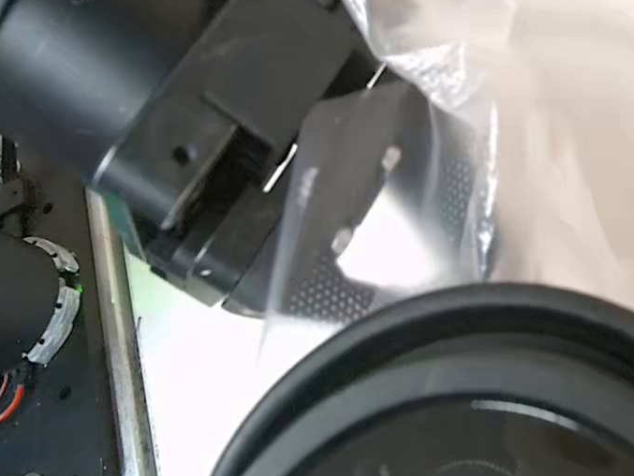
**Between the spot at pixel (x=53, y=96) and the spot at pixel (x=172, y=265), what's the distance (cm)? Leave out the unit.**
4.2

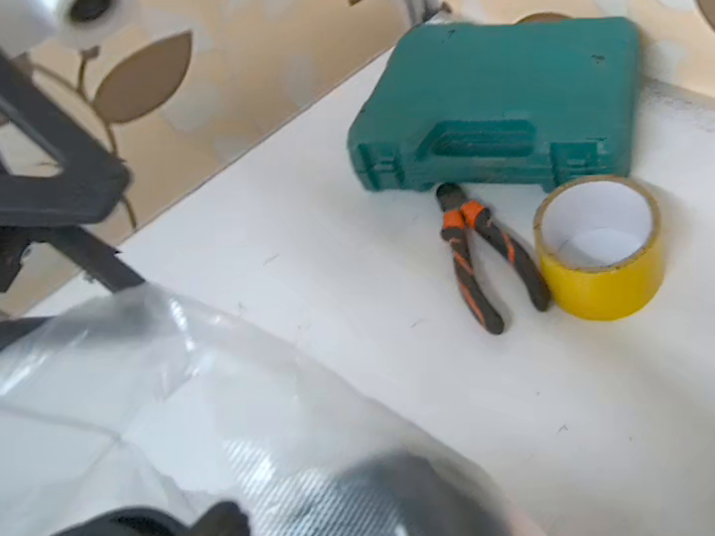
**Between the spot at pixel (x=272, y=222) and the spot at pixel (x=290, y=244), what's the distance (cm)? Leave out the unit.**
3.9

